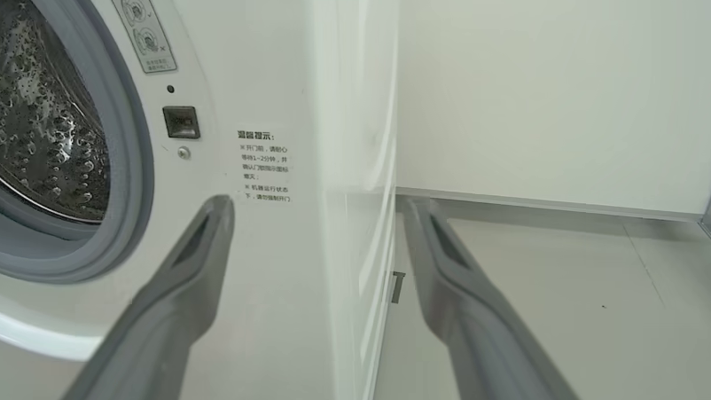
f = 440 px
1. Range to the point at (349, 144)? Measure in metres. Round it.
The depth of the point at (349, 144) is 0.31 m.
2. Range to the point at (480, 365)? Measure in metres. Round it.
The depth of the point at (480, 365) is 0.07 m.
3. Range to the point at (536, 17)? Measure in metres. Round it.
The depth of the point at (536, 17) is 0.73 m.
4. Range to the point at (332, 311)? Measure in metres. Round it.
The depth of the point at (332, 311) is 0.31 m.
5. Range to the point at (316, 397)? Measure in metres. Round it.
The depth of the point at (316, 397) is 0.36 m.
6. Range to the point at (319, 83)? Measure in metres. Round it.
The depth of the point at (319, 83) is 0.22 m.
